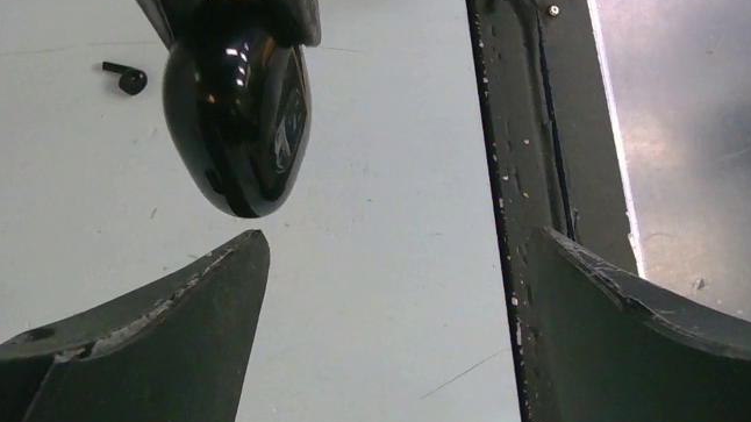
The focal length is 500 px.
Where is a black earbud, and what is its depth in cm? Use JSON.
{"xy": [133, 81], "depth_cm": 32.7}
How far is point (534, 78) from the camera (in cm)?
42.9
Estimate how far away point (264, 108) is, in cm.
10.6
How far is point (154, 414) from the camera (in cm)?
8.2
